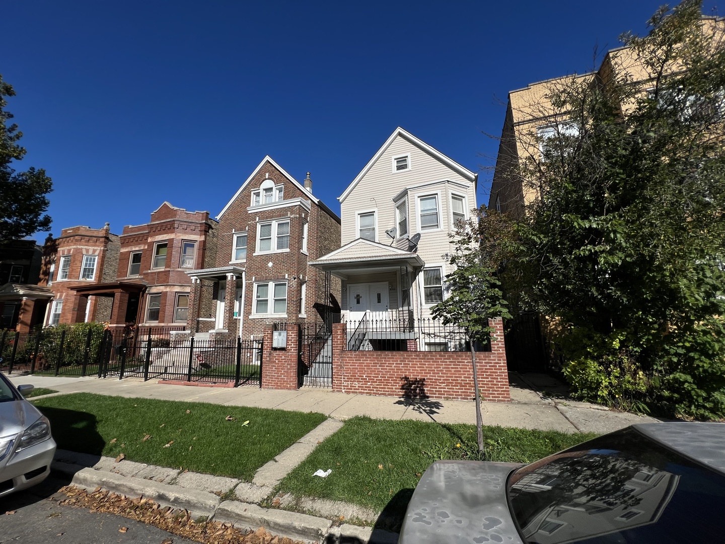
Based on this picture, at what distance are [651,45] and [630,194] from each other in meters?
4.24

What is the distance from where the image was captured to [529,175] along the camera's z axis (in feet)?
27.6

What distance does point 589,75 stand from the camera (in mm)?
8266

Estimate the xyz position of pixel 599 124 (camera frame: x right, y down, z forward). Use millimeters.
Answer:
(5442, -3383, 7016)

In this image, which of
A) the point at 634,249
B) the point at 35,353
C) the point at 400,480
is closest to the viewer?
the point at 400,480

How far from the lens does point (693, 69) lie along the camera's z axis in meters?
6.55

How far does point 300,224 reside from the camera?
55.4ft

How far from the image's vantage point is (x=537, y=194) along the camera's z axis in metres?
9.68

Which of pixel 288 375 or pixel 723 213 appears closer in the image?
pixel 723 213

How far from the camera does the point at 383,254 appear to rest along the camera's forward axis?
12742 millimetres

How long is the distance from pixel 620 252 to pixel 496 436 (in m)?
4.51

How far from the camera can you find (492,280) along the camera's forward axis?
4855 mm

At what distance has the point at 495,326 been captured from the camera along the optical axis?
7848 millimetres

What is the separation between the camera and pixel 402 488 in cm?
374

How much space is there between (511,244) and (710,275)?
141 inches

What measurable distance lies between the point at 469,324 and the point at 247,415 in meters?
5.30

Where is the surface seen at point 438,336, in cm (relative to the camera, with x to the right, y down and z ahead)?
(204, 173, 815)

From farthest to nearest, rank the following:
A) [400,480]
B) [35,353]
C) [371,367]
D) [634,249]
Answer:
1. [35,353]
2. [371,367]
3. [634,249]
4. [400,480]

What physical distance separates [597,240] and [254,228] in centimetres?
1608

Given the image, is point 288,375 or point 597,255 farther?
point 288,375

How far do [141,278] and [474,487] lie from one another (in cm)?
2472

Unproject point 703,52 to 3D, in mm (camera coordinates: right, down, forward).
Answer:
(7803, -5035, 6996)

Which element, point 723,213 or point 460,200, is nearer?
point 723,213
